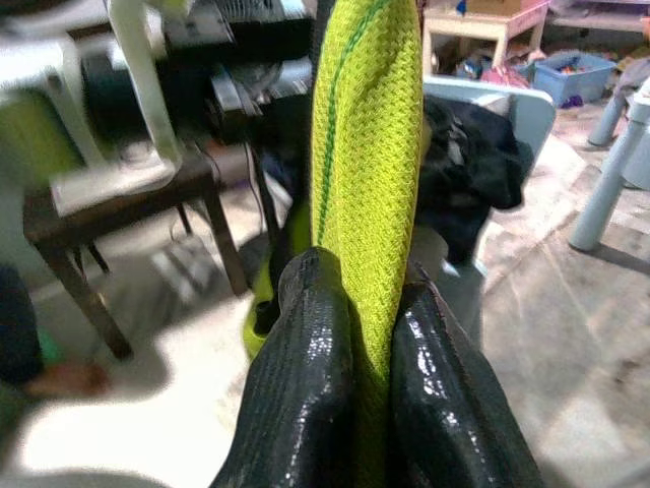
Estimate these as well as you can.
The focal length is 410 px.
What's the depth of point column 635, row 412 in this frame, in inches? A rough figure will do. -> ~35 in.
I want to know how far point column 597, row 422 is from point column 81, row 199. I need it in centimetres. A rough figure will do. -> ~125 cm.
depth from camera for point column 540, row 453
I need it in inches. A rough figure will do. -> ~33 in.
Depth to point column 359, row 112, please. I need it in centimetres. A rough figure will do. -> ~7 cm.
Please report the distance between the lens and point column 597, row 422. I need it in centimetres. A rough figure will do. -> ~88 cm.
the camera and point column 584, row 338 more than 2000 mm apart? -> No.
